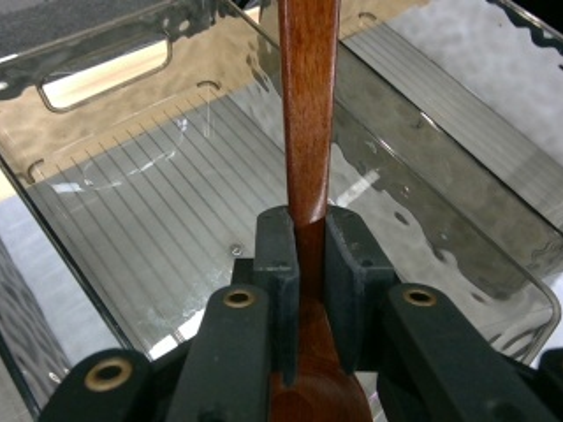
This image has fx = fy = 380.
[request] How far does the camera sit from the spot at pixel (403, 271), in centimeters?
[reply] About 24.5 cm from the camera.
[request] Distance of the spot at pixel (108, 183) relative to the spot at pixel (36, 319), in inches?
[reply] My estimate is 3.7 in.
